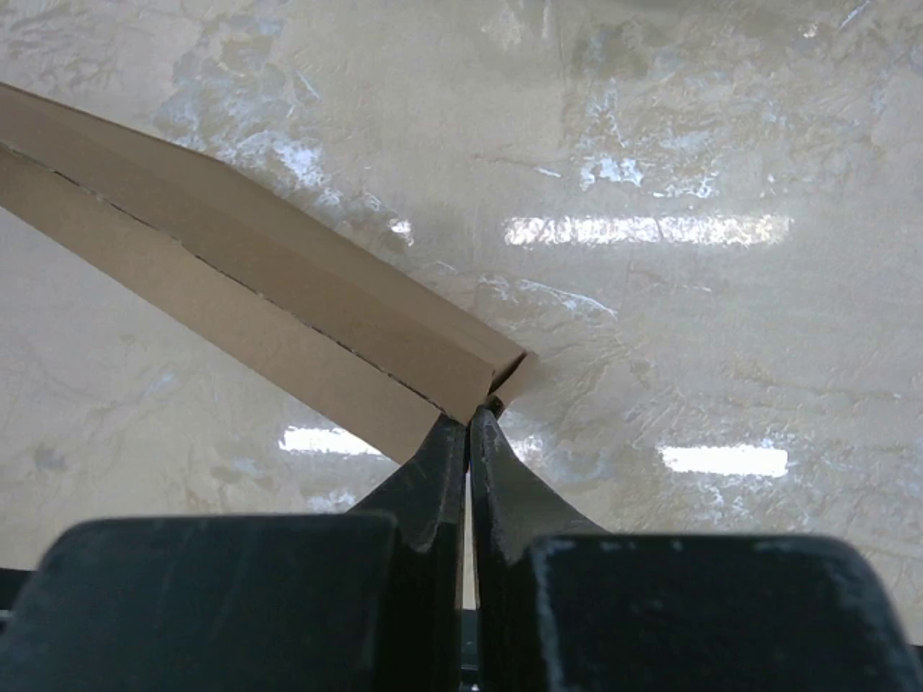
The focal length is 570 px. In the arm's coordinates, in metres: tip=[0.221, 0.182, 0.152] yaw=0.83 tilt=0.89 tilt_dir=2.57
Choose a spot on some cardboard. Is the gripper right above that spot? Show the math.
Cardboard: at (380, 353)
Going straight down, the gripper lands at: (527, 388)
Offset right in the picture: about -0.024 m
Offset up in the picture: about 0.019 m
Picture right, in the arm's axes = (cos(yaw), sin(yaw)) = (cos(0.83), sin(0.83)) = (0.675, 0.738)
Picture up, in the arm's axes = (-sin(yaw), cos(yaw)) = (-0.738, 0.675)
Move = offset right * picture right + offset up * picture up = -0.024 * (0.675, 0.738) + 0.019 * (-0.738, 0.675) = (-0.030, -0.005) m
New position = tip + move = (0.221, 0.182) + (-0.030, -0.005) = (0.191, 0.177) m
Distance to move = sqrt((-0.030)^2 + (-0.005)^2) = 0.030 m
Lined up (within 0.02 m)? 0.030 >= 0.02, so no
